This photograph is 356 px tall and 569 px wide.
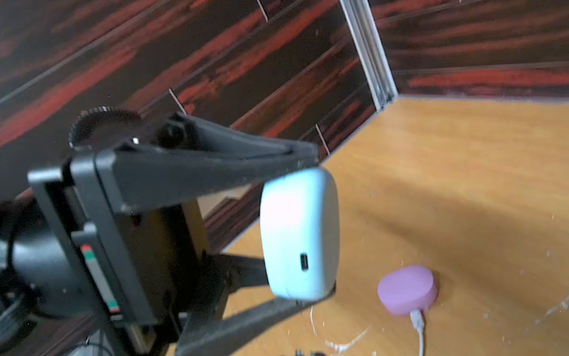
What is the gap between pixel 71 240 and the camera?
0.380ft

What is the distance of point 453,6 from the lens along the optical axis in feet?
1.743

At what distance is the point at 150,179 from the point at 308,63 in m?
0.638

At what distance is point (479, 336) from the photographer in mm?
284

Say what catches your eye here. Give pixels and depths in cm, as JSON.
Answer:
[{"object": "white headset case", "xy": [298, 227], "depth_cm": 11.7}]

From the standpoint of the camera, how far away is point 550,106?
1.520 feet

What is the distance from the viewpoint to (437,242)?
38.4cm

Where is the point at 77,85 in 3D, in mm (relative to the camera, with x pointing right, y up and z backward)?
(-324, 135, -516)

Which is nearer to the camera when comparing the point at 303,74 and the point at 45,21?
the point at 45,21

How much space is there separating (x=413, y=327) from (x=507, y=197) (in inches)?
7.59

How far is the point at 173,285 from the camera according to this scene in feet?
0.476

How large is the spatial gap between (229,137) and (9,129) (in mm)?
520

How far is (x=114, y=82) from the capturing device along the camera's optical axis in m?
0.538

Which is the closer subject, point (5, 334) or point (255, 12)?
point (5, 334)

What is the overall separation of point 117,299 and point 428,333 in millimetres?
294

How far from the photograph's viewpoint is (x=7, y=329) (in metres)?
0.127

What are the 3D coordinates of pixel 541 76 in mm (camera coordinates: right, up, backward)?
(388, 141, -481)

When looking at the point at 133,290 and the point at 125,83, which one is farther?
the point at 125,83
